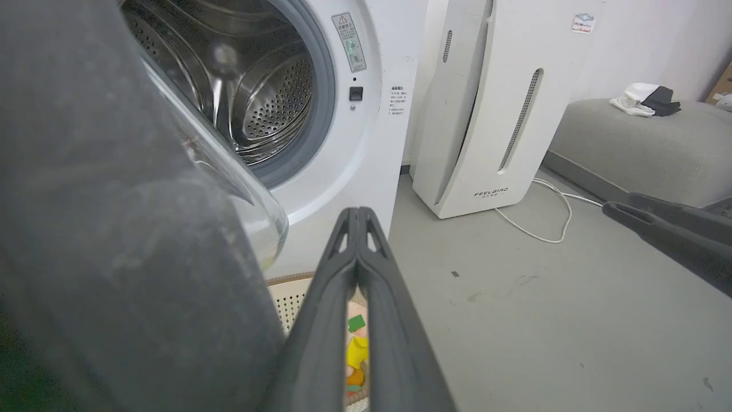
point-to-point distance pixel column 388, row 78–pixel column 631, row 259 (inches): 39.8
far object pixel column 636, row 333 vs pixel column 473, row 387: pixel column 636, row 333
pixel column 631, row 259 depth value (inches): 33.8
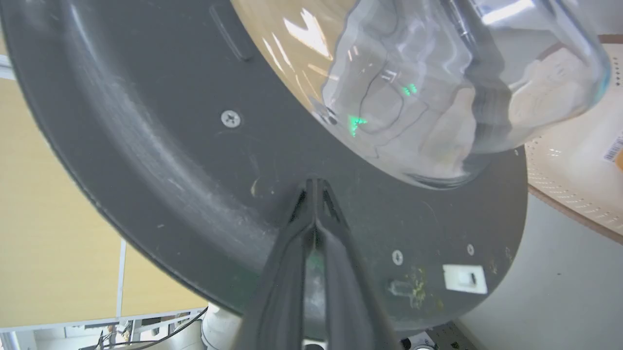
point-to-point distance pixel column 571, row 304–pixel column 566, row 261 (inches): 2.9
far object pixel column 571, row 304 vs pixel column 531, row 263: pixel column 531, row 263
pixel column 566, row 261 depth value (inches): 15.9
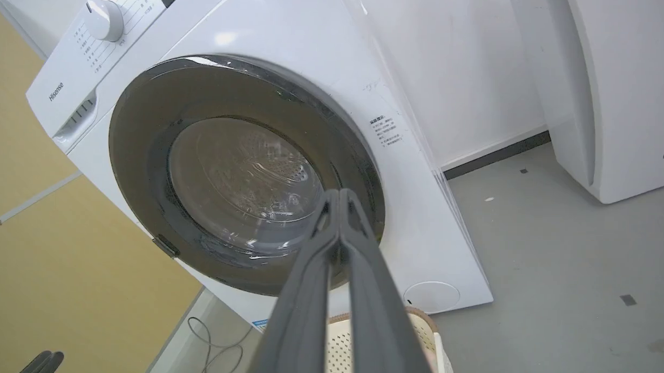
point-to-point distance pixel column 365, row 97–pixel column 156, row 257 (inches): 46.0
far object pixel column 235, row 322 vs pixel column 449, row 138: pixel column 235, row 322
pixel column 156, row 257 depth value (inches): 43.8
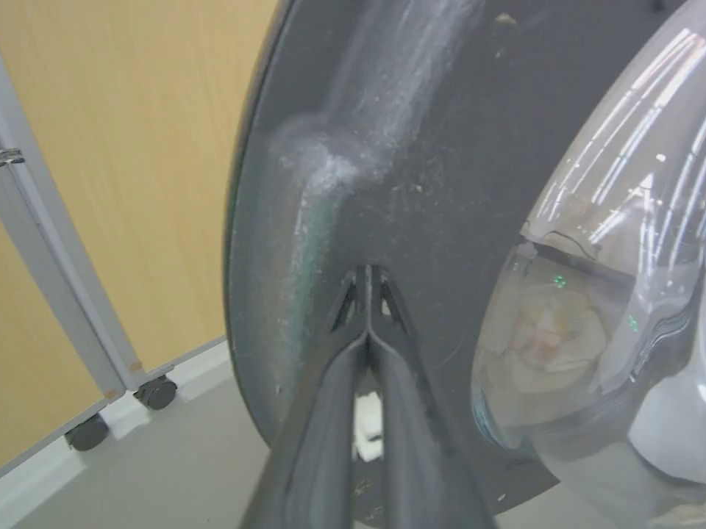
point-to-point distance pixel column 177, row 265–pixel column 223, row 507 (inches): 16.0
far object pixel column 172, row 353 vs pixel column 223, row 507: pixel column 172, row 353
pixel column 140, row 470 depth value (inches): 25.4
